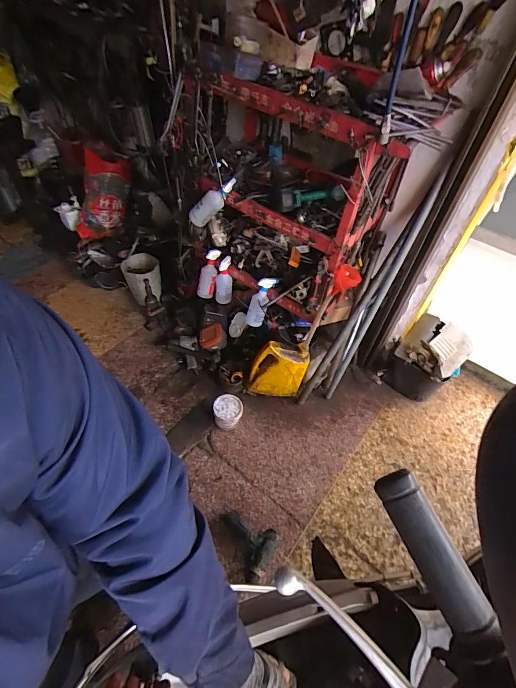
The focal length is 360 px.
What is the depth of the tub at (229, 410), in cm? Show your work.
Edges: (227, 393), (227, 430)
Physical span ≈ 15.1 cm
Span in the image = 430 - 393 = 37 px
Distance from the camera = focal length × physical span / span in the image = 360 × 15.1 / 37 = 146.9 cm
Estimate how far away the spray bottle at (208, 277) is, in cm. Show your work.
Edges: (212, 249), (204, 299)
Physical span ≈ 22.1 cm
Span in the image = √((212 - 204)² + (299 - 249)²) = 51 px
Distance from the camera = focal length × physical span / span in the image = 360 × 22.1 / 51 = 156.0 cm
